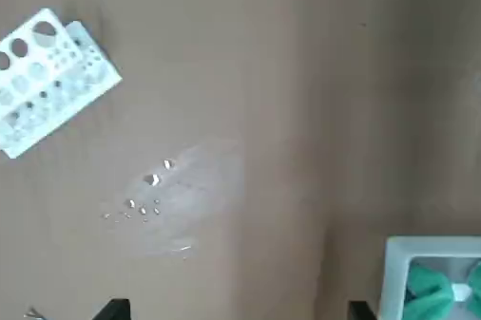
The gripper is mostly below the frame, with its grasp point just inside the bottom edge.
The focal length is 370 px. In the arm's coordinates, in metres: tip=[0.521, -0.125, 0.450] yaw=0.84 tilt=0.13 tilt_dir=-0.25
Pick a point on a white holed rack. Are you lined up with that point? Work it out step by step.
White holed rack: at (47, 71)
Where the gripper would land: (243, 150)
Error right in the image: about -0.244 m
Error up in the image: about 0.118 m
Image right, in the arm's axes = (cos(yaw), sin(yaw)) = (cos(0.84), sin(0.84)) = (0.667, 0.745)
Image up, in the arm's axes = (-sin(yaw), cos(yaw)) = (-0.745, 0.667)
Move = error right * image right + error up * image up = -0.244 * (0.667, 0.745) + 0.118 * (-0.745, 0.667) = (-0.251, -0.103) m
Target = tip + move = (0.521, -0.125) + (-0.251, -0.103) = (0.270, -0.228) m
Length of the move = sqrt((-0.251)^2 + (-0.103)^2) = 0.271 m
Lined up (within 0.02 m)? 0.271 >= 0.02, so no
